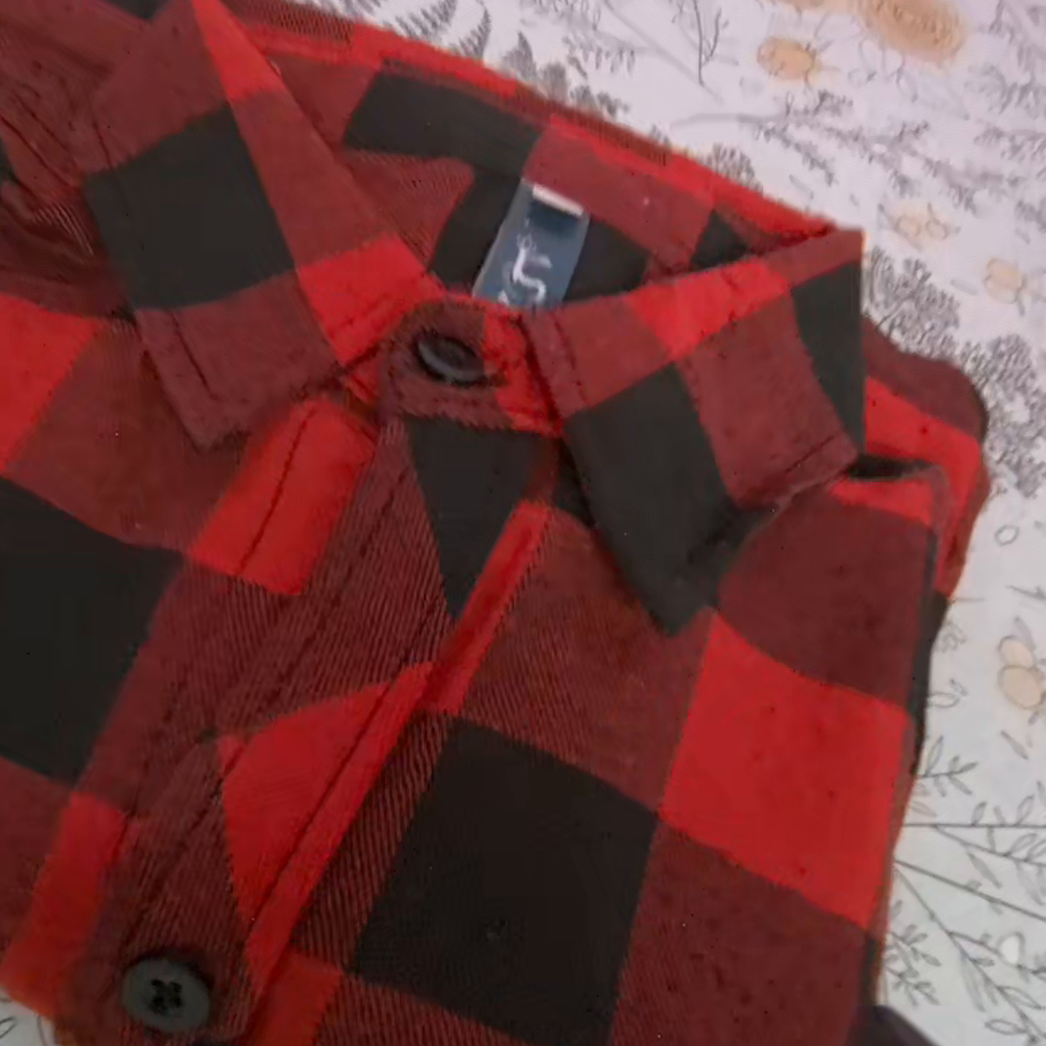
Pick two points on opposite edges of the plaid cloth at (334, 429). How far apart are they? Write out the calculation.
Real span ≈ 18.6 cm
Opposite edges: (48, 1011), (506, 81)
Span in pixels = √((506 - 48)² + (1011 - 81)²) = 1037 px
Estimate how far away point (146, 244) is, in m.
0.169
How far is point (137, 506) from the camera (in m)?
0.146
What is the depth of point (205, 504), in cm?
14.7
